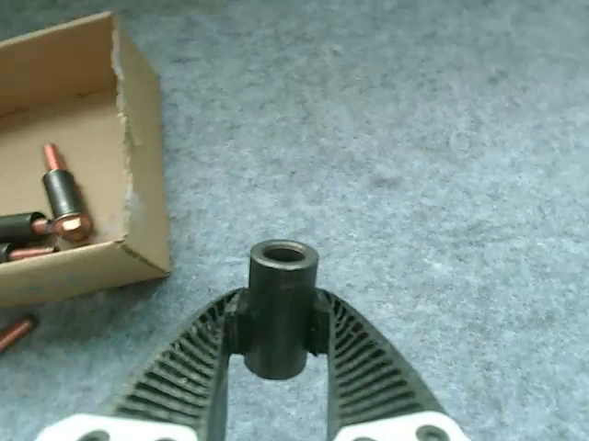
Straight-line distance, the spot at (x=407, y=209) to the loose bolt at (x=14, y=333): 0.220 metres.
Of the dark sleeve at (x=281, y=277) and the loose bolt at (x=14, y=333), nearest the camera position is the dark sleeve.
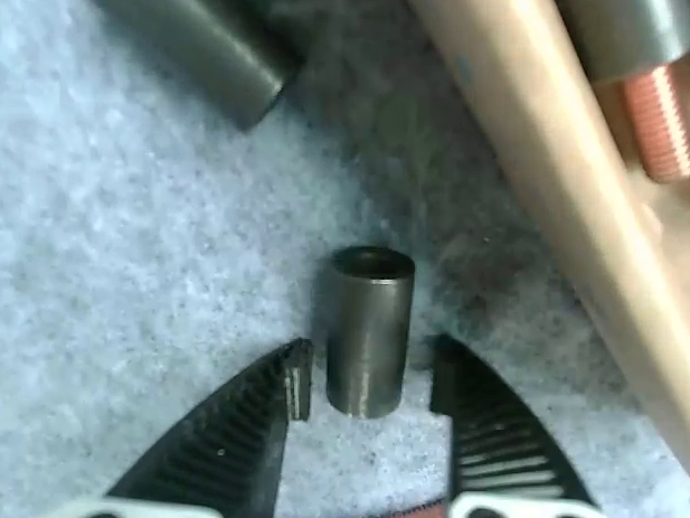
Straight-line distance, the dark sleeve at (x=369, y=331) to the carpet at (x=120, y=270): 0.057 metres.
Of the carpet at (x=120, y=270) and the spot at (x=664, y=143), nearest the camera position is the spot at (x=664, y=143).
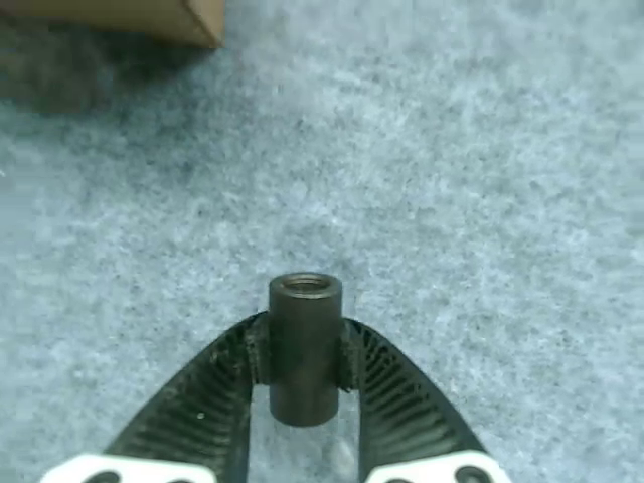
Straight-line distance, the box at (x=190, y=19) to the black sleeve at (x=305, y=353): 0.089 metres.
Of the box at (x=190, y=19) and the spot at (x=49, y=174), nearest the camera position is the box at (x=190, y=19).
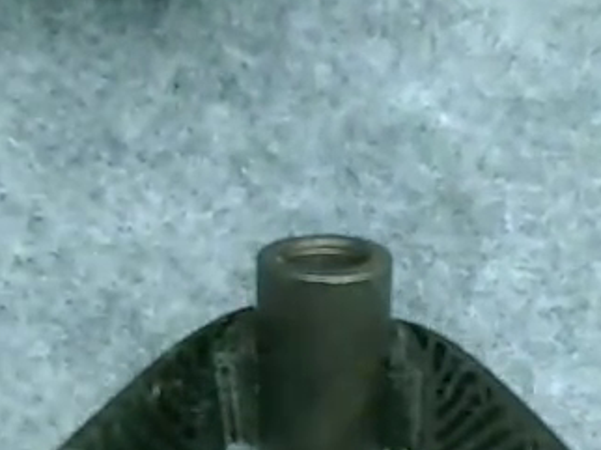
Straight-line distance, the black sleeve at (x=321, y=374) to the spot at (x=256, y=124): 0.045 metres.
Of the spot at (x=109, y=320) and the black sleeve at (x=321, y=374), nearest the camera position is the black sleeve at (x=321, y=374).
